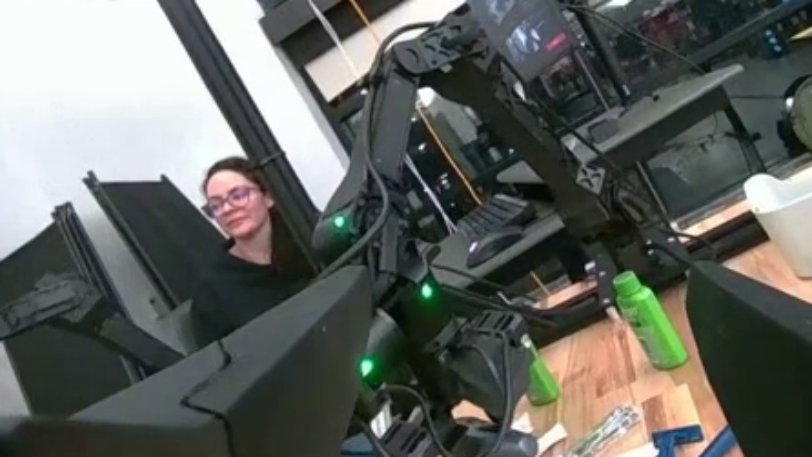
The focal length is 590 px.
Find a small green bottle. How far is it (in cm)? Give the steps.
Pixel: (639, 304)
Endpoints: (620, 273), (676, 367)
Size in pixels = sqrt((676 - 620)^2 + (367 - 273)^2) = 109 px
Physical size: about 10.2 cm
Distance from the camera = focal length * physical size / size in pixels = 590 * 10.2 / 109 = 55.2 cm
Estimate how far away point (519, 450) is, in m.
0.53
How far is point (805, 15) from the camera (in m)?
3.50
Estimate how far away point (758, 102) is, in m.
3.60
